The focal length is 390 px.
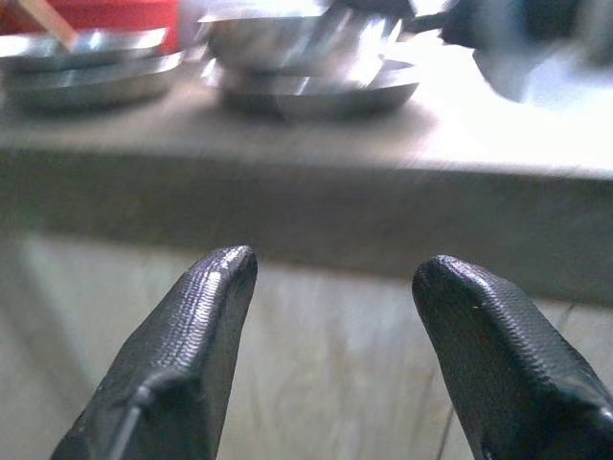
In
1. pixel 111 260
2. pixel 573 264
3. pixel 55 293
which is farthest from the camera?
pixel 55 293

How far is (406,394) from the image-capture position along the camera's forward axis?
1.098ft

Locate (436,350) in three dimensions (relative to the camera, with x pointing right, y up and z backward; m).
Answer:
(0.030, -0.029, -0.091)

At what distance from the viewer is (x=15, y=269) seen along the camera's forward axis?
0.366m

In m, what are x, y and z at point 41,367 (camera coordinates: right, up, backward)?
(-0.307, -0.160, -0.438)

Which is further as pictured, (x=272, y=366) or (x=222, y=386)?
(x=272, y=366)

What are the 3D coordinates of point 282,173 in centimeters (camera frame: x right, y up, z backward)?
(-1.6, 3.0, -22.1)

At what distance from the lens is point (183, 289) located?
0.237ft

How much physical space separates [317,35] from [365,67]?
49 millimetres

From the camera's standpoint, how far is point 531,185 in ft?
0.630

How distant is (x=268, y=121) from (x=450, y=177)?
0.463 ft

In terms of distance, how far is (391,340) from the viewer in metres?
0.303

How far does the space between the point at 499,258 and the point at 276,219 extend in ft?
0.428

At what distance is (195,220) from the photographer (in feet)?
0.835

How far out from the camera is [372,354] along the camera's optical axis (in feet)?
1.041

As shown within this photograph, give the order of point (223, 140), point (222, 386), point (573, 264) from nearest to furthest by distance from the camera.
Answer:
1. point (222, 386)
2. point (573, 264)
3. point (223, 140)

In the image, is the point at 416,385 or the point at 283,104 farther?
the point at 416,385

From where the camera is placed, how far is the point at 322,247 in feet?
0.792

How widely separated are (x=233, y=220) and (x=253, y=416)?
27.0cm

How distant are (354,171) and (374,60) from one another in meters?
0.113

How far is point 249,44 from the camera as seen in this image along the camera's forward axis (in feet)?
0.789

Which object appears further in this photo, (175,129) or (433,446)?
(433,446)

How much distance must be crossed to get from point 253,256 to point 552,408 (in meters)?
0.069
